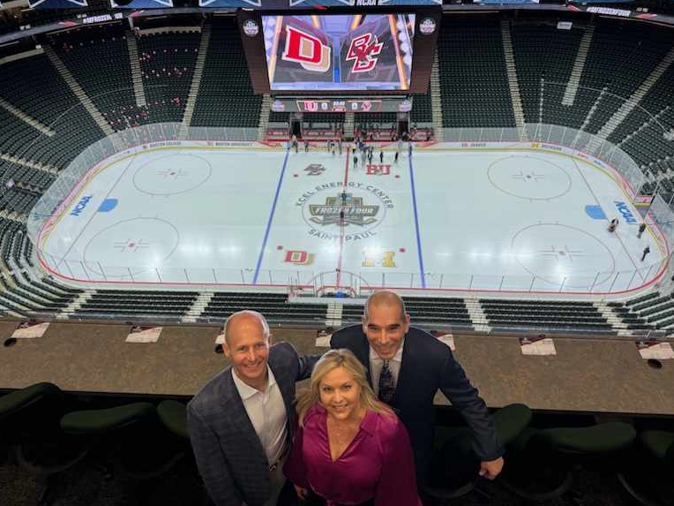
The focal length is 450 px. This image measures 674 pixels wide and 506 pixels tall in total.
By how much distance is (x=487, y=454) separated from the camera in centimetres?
378

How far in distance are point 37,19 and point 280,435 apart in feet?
98.9

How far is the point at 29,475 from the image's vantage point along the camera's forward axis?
516 cm

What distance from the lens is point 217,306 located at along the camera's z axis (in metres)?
13.9

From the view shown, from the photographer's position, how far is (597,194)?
69.6ft

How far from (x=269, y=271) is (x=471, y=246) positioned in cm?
804

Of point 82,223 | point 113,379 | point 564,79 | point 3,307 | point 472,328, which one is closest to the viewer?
point 113,379

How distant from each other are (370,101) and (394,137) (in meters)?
3.37

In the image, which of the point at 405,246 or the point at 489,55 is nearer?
the point at 405,246

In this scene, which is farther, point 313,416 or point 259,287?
point 259,287

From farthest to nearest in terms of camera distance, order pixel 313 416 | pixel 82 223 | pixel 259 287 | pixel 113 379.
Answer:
1. pixel 82 223
2. pixel 259 287
3. pixel 113 379
4. pixel 313 416

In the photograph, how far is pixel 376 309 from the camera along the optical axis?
3554mm

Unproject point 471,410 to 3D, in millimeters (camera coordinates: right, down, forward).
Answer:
(1110, 1296, 3769)

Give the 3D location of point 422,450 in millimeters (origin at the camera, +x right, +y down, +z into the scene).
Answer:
(791, 1837, 4243)

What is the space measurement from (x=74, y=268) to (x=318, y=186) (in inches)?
439

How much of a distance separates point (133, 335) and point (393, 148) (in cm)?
2228

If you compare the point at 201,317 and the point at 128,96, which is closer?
the point at 201,317

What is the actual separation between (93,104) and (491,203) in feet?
77.6

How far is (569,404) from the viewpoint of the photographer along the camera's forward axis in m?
4.47

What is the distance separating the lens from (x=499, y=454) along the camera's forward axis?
3.78 m

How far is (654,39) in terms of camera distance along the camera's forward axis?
87.3ft

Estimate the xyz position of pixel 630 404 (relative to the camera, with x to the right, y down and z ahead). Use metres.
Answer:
(2.85, 1.47, 4.46)

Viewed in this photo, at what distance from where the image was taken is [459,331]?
17.9 ft
